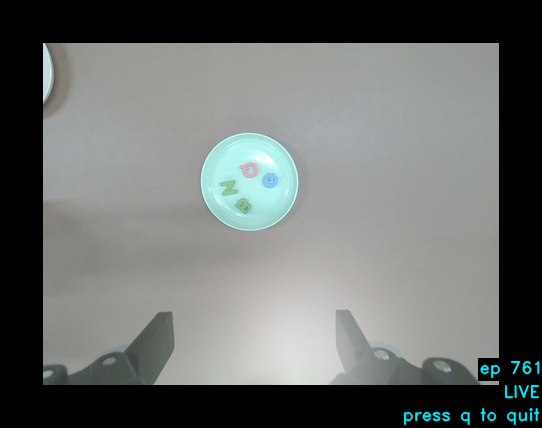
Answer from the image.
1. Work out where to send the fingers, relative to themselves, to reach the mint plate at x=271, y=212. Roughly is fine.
The arm brings its fingertips to the mint plate at x=271, y=212 by translating the gripper 0.01 m to the right, 0.02 m up and 0.43 m forward.
